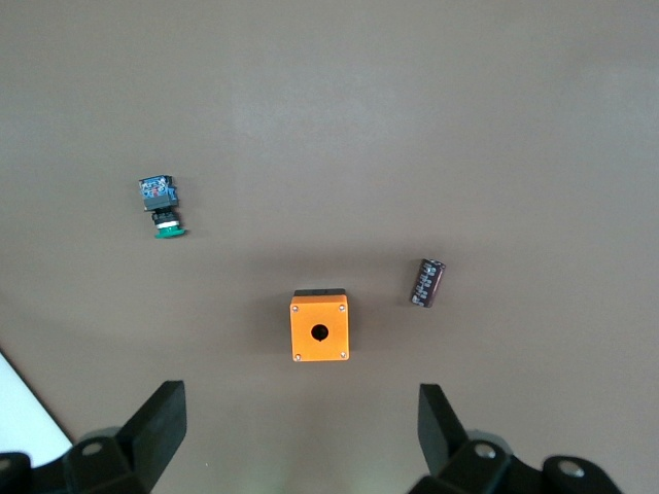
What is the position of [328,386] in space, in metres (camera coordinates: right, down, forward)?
(-0.005, 0.204, 0.588)

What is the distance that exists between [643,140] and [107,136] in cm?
70.5

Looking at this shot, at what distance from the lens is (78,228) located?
0.541 metres

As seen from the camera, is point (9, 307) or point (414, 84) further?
point (9, 307)

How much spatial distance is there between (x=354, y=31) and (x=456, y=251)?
31.6cm

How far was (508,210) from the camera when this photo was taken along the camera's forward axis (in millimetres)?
539

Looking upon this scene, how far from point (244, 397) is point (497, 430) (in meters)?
0.388

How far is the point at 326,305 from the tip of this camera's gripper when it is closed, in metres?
0.337

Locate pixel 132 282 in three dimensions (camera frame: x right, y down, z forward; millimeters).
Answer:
(-280, 48, 556)

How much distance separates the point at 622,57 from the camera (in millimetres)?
502

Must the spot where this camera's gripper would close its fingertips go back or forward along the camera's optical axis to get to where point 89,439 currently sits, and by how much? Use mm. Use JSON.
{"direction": "back", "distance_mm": 54}

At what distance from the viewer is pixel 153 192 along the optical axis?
1.659 ft

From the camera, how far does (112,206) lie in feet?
1.756

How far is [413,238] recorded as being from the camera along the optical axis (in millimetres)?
546

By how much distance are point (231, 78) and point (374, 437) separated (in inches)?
21.67

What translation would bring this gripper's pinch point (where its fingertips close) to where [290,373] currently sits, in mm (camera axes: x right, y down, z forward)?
(-50, 123, 420)

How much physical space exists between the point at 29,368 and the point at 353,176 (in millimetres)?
550

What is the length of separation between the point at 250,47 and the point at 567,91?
16.11 inches

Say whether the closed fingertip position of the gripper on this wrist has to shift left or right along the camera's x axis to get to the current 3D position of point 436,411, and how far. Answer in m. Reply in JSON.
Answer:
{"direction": "right", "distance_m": 0.044}

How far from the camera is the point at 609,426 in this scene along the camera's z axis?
1.979ft

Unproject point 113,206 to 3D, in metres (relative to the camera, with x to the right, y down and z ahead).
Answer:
(-0.295, -0.057, 0.535)

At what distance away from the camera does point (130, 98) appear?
50.8cm

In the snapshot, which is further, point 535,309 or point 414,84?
point 535,309

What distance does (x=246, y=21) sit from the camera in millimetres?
491
